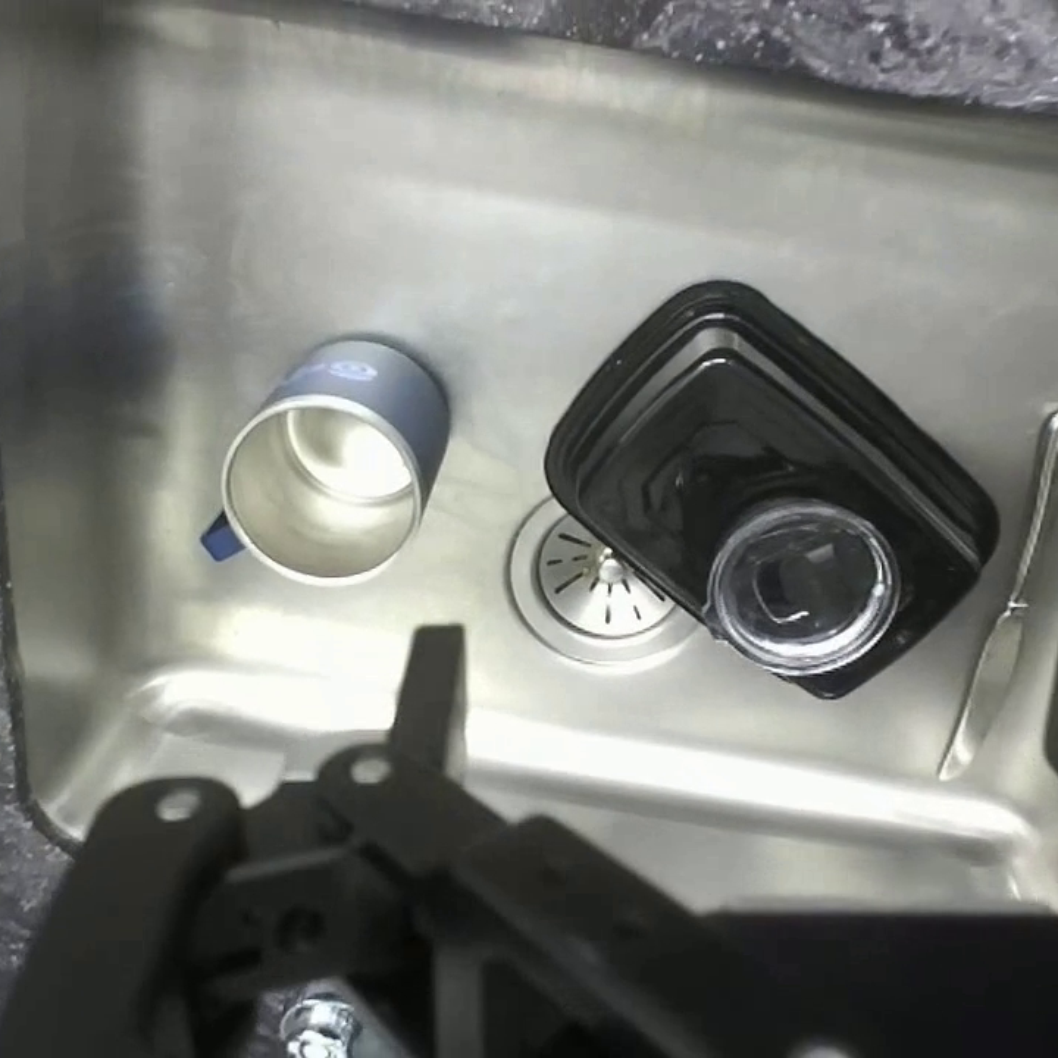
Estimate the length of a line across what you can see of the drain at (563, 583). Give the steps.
Real span ≈ 10.0 cm
Edge pixels: (515, 542), (647, 656)
Span in pixels = √((647 − 515)² + (656 − 542)²) = 174 px
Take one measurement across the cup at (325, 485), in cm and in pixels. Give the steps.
Real span ≈ 12.3 cm
Edge pixels: (298, 580), (368, 340)
Span in pixels = √((368 − 298)² + (580 − 340)²) = 250 px
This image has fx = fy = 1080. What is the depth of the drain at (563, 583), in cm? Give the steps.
Depth = focal length × real span / span in pixels = 1080 × 10.0 / 174 = 62.1 cm
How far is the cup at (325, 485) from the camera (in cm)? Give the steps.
Depth = focal length × real span / span in pixels = 1080 × 12.3 / 250 = 53.1 cm
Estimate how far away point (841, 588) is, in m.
0.504
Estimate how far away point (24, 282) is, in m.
0.441
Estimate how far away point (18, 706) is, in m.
0.503
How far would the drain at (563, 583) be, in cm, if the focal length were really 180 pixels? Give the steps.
Depth = focal length × real span / span in pixels = 180 × 10.0 / 174 = 10.3 cm
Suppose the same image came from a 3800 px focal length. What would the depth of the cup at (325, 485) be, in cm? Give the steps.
Depth = focal length × real span / span in pixels = 3800 × 12.3 / 250 = 187.0 cm
